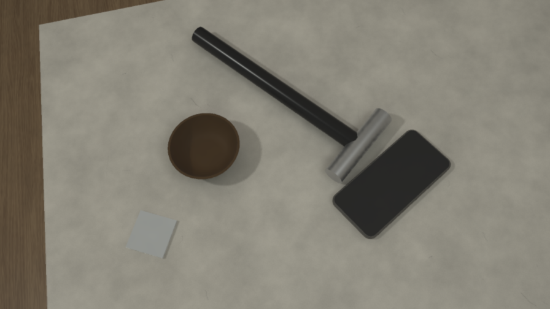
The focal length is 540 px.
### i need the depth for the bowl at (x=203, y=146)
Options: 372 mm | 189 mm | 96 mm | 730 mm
730 mm

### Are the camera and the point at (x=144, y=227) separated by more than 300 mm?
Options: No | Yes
Yes

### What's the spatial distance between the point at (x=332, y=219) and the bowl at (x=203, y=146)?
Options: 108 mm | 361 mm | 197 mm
197 mm

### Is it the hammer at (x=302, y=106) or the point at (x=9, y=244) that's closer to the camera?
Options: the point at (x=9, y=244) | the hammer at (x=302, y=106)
the hammer at (x=302, y=106)

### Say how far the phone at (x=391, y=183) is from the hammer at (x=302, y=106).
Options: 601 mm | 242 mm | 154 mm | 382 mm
154 mm

